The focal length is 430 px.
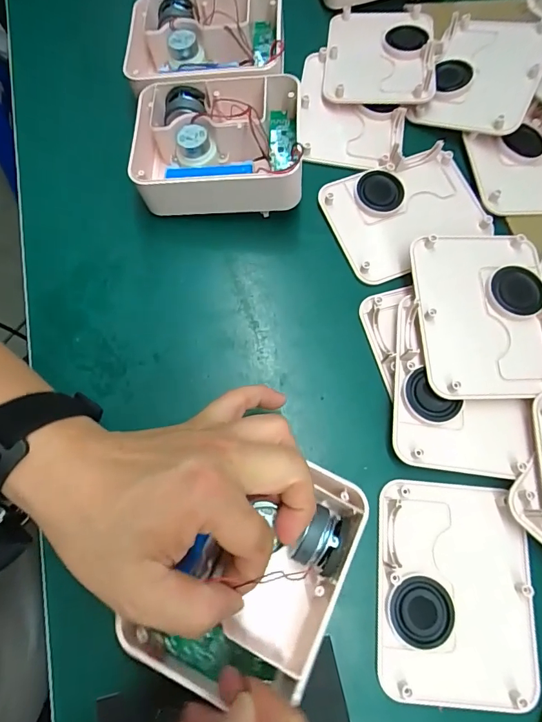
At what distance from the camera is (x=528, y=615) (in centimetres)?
26.7

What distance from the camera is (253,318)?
1.071 feet

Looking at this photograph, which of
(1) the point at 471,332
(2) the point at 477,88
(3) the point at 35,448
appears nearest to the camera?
(3) the point at 35,448

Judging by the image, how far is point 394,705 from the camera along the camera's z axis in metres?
0.254

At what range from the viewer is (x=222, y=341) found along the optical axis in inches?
12.65

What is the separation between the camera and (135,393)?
1.011 ft

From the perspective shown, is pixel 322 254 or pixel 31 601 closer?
pixel 31 601

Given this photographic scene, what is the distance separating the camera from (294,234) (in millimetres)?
348

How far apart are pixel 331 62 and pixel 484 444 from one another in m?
0.369

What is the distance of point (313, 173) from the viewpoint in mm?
366

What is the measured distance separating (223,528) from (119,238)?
0.264 m

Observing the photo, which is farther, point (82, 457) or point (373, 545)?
point (373, 545)

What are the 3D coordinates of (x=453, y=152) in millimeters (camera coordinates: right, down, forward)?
(156, -178, 364)

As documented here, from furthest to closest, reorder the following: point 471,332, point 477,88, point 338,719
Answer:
point 477,88 → point 471,332 → point 338,719

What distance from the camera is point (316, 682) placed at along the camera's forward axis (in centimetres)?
26.0

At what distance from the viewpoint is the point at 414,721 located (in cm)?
25.1

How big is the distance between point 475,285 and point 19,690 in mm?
398

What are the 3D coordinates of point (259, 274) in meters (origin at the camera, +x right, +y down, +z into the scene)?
(-0.009, -0.068, 0.336)

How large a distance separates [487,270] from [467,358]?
7.4 centimetres

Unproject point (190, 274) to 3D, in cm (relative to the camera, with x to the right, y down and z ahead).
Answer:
(-6.4, -6.9, 34.2)

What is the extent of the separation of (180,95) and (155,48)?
0.270ft

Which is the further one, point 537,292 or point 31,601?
point 537,292

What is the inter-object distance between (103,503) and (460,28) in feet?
1.640
